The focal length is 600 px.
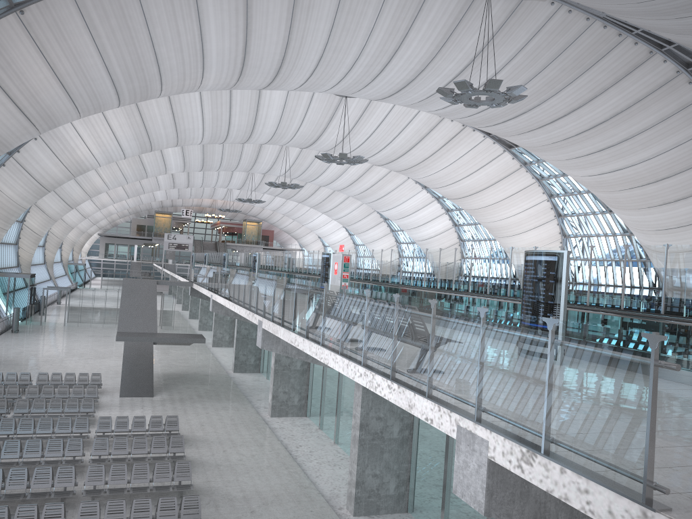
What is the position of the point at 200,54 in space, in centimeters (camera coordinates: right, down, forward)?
(-687, -967, 2825)

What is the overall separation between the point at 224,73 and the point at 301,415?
690 inches

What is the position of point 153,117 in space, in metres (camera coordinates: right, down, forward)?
(-13.96, -10.24, 43.36)

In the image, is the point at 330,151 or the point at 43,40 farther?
the point at 330,151

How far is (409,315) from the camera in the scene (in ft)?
22.9

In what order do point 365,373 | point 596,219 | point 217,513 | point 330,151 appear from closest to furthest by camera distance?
point 365,373 → point 217,513 → point 596,219 → point 330,151

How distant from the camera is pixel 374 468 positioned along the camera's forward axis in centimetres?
1573

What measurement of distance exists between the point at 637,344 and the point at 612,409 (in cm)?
48

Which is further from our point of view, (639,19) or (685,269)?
(639,19)

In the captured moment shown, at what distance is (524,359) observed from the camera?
16.1 feet

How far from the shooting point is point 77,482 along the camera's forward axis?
1541 cm

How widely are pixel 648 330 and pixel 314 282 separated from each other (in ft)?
18.2

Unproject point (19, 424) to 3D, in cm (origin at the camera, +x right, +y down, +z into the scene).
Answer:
(-1027, 518, 1888)

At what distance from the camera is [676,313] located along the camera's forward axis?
10846 millimetres

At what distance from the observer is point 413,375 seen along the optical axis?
676 cm

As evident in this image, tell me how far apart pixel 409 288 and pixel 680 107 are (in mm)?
25119

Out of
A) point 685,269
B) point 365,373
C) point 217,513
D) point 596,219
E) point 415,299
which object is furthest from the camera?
point 596,219

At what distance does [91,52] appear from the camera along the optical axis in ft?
83.8

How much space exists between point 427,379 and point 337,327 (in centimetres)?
308

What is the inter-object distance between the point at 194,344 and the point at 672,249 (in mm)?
37370

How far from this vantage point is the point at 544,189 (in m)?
53.0

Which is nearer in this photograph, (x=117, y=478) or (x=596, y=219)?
(x=117, y=478)

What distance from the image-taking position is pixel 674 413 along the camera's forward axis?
654cm
